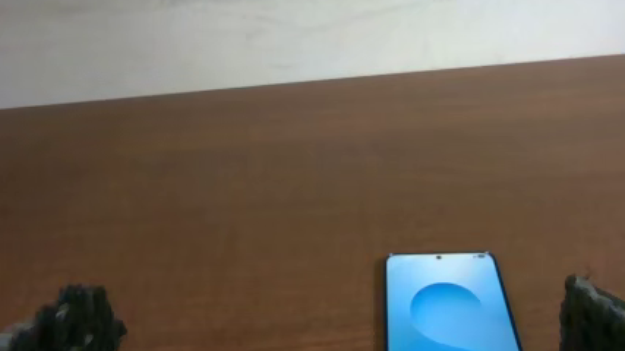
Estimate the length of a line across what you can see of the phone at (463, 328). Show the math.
Real size ≈ 7.4 cm
Edges: (386, 330), (513, 328)
Size in the image = √((513 - 386)² + (330 - 328)²) = 127 px
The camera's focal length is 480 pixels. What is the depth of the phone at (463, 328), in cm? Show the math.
Depth = focal length × real size / size in the image = 480 × 7.4 / 127 = 28.0 cm
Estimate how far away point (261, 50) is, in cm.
59.5
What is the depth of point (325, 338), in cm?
28.6
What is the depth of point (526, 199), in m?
0.386
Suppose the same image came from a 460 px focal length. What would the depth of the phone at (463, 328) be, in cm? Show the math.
Depth = focal length × real size / size in the image = 460 × 7.4 / 127 = 26.8 cm
